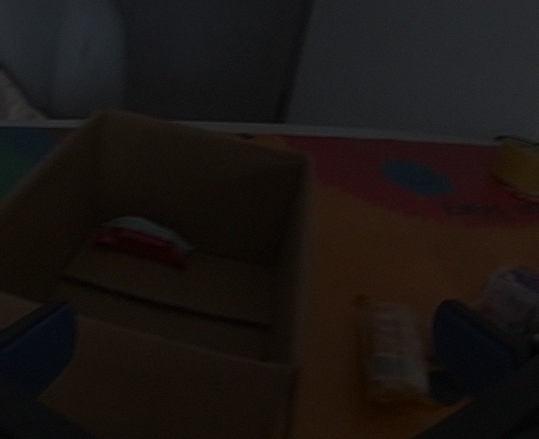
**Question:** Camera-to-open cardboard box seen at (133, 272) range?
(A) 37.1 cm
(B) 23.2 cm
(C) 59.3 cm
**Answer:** (A) 37.1 cm

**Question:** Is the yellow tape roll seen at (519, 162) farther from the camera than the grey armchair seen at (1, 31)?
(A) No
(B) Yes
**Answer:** (A) No

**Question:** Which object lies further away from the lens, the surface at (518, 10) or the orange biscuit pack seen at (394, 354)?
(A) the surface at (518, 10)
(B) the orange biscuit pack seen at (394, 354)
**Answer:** (A) the surface at (518, 10)

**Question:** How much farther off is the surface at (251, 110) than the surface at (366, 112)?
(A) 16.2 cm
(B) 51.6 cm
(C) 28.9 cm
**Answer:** (B) 51.6 cm

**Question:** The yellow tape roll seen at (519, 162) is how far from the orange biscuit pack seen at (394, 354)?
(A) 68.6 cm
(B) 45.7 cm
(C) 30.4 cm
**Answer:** (B) 45.7 cm

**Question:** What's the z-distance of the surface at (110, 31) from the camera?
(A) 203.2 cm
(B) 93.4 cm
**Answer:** (B) 93.4 cm

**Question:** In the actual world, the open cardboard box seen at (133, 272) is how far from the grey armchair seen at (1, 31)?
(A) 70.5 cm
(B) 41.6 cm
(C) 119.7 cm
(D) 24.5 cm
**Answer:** (A) 70.5 cm

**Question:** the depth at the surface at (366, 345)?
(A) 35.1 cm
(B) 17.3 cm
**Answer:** (A) 35.1 cm

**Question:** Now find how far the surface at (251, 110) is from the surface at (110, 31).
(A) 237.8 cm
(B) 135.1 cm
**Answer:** (B) 135.1 cm

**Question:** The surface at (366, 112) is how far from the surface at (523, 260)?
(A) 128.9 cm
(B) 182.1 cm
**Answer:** (A) 128.9 cm

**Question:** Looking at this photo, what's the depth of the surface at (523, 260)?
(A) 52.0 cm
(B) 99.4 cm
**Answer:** (A) 52.0 cm

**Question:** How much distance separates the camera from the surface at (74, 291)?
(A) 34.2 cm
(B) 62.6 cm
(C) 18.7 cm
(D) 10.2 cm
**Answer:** (A) 34.2 cm

